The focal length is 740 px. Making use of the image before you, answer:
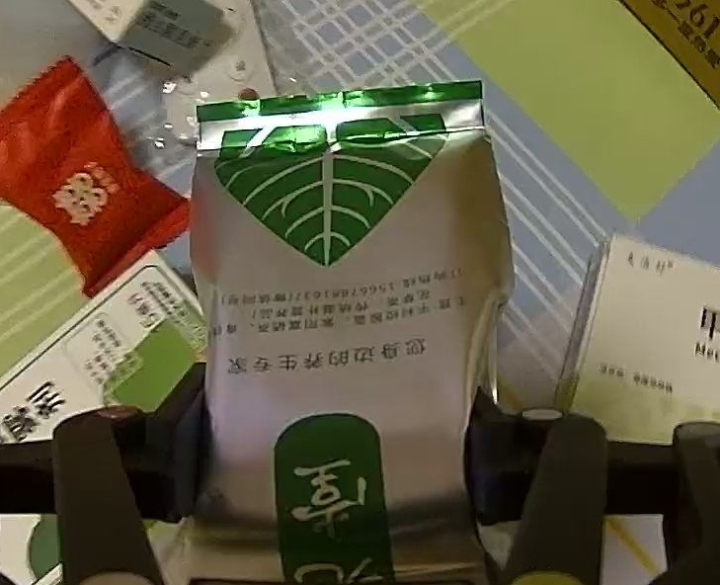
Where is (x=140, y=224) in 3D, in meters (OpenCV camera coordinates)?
(-0.070, -0.021, 0.229)

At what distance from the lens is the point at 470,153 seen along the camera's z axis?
0.385ft

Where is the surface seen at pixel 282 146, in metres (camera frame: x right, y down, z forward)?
(-0.012, -0.023, 0.117)

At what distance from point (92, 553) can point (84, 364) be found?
5.26 inches

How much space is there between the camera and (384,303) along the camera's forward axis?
117 millimetres

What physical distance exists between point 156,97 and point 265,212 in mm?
156

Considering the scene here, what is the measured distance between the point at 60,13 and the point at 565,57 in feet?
0.650

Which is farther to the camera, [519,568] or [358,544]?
[358,544]

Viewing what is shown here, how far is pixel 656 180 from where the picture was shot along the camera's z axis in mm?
255

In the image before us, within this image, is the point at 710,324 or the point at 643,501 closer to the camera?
the point at 643,501

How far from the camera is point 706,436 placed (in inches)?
3.71

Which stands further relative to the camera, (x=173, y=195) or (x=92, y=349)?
(x=173, y=195)

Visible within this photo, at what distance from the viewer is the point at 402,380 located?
0.382ft

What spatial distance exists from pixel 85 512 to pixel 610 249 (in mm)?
181

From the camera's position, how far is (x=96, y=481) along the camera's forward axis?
0.083 metres

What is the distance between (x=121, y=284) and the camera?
20.0 cm

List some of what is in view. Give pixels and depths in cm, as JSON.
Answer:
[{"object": "red sweet wrapper", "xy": [71, 183], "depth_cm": 21.1}, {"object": "green leaf emblem", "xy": [328, 195], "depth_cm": 11.7}]

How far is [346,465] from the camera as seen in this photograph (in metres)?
0.116
